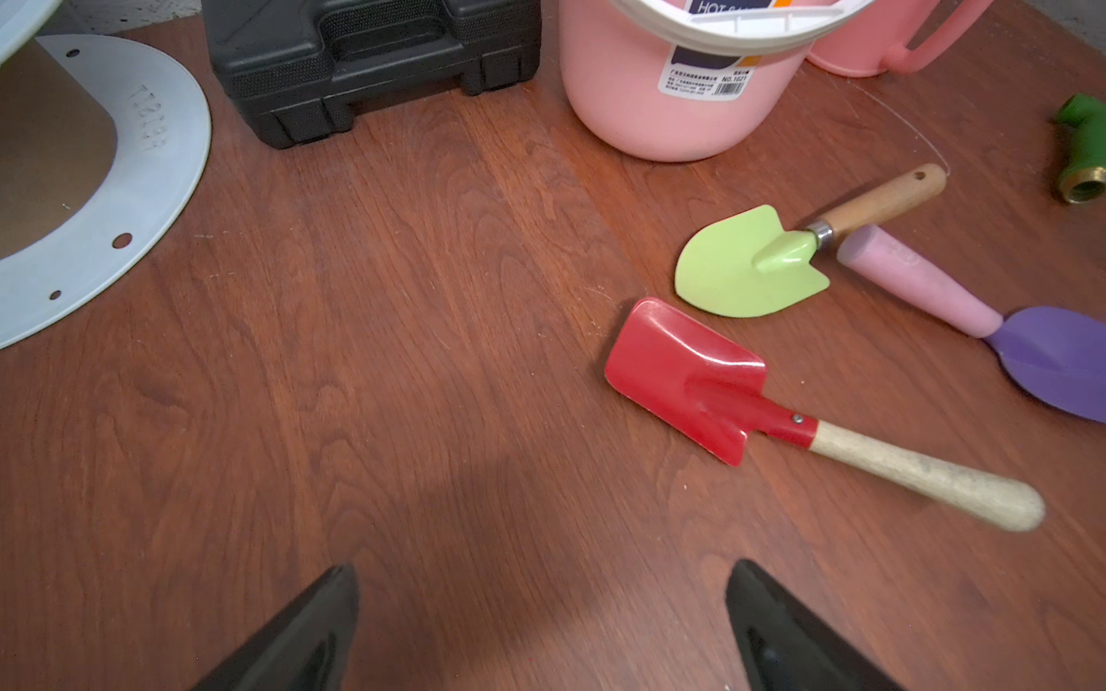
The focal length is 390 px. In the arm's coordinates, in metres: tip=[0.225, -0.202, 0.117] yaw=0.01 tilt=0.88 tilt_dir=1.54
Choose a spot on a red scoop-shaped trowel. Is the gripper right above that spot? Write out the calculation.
Red scoop-shaped trowel: at (677, 368)
Spot straight below the gripper: (535, 552)
Gap right in the picture ≈ 0.084 m
Gap up in the picture ≈ 0.092 m
Picture right, in the arm's axes = (cos(yaw), sin(yaw)) = (cos(0.01), sin(0.01)) = (1.000, 0.010)
Picture up, in the arm's axes = (-sin(yaw), cos(yaw)) = (-0.010, 1.000)
Move = gap right × picture right + gap up × picture up = 0.084 × (1.000, 0.010) + 0.092 × (-0.010, 1.000) = (0.083, 0.093) m
Goal = tip + move = (0.225, -0.202) + (0.083, 0.093) = (0.308, -0.109) m
Length of the move = √(0.083² + 0.093²) = 0.125 m
Lined up (within 0.02 m)? 0.125 ≥ 0.02, so no
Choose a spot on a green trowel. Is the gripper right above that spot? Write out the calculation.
Green trowel: at (746, 272)
Spot straight below the gripper: (535, 552)
Gap right in the picture ≈ 0.142 m
Gap up in the picture ≈ 0.161 m
Picture right, in the arm's axes = (cos(yaw), sin(yaw)) = (cos(0.01), sin(0.01)) = (1.000, 0.010)
Picture up, in the arm's axes = (-sin(yaw), cos(yaw)) = (-0.010, 1.000)
Move = gap right × picture right + gap up × picture up = 0.142 × (1.000, 0.010) + 0.161 × (-0.010, 1.000) = (0.140, 0.162) m
Goal = tip + move = (0.225, -0.202) + (0.140, 0.162) = (0.365, -0.040) m
Length of the move = √(0.140² + 0.162²) = 0.214 m
Lined up (within 0.02 m)? 0.214 ≥ 0.02, so no
